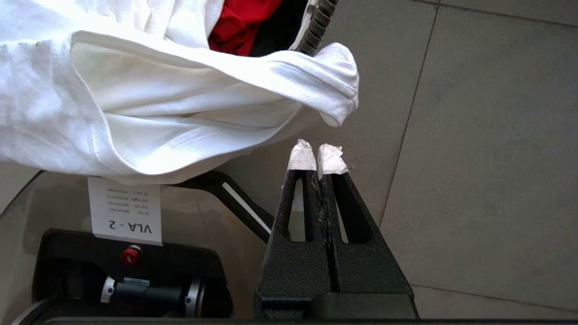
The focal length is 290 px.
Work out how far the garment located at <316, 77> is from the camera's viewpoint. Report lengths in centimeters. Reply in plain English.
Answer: Measured from the camera, the garment located at <316, 77> is 20.4cm away.
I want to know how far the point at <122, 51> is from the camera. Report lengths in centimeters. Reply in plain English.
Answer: The point at <122, 51> appears at a camera distance of 20.5cm.
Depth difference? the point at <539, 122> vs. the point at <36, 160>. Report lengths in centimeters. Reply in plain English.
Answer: The point at <539, 122> is farther from the camera than the point at <36, 160> by 34.0cm.
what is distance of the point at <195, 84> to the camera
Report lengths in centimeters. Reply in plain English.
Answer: The z-distance from the camera to the point at <195, 84> is 22.0cm.
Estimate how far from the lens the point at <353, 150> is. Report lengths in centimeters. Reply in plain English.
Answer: Relative to the camera, the point at <353, 150> sits at a depth of 63.6cm.
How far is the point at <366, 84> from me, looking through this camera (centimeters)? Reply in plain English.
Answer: The point at <366, 84> lies at roughly 59.7cm from the camera.
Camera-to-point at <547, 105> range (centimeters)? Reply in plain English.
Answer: The point at <547, 105> lies at roughly 58.5cm from the camera.
